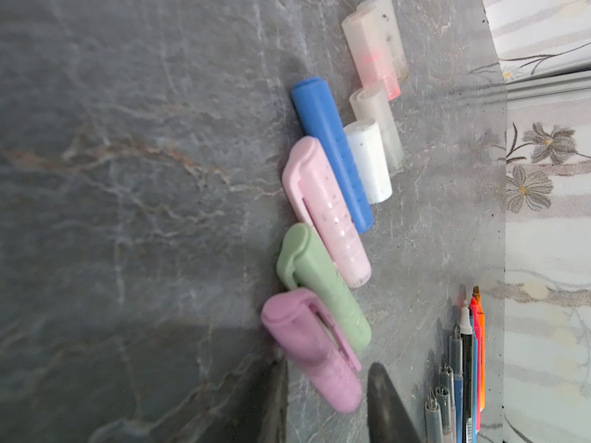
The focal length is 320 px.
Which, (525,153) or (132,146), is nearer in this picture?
(132,146)

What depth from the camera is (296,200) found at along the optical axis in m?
0.099

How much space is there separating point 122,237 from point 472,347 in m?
0.302

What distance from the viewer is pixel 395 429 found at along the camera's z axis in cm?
7.0

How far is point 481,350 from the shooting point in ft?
1.020

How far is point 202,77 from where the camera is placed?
0.077 meters

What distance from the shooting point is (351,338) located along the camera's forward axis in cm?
11.5

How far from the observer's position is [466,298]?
1.042 feet

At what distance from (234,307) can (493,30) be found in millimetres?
624

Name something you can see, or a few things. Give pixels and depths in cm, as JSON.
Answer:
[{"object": "purple cap", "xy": [310, 350], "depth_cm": 9.6}]

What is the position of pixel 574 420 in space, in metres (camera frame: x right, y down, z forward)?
(0.549, 0.366, 0.598)

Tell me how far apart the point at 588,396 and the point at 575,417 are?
4.8 cm

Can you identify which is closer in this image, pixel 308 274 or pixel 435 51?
pixel 308 274

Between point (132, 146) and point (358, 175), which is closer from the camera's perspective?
point (132, 146)

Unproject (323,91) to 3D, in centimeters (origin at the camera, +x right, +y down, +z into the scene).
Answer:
(0.9, -3.8, 9.6)

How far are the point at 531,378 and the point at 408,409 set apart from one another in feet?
2.144

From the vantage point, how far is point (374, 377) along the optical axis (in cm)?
8.8

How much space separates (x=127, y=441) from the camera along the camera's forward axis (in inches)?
2.73
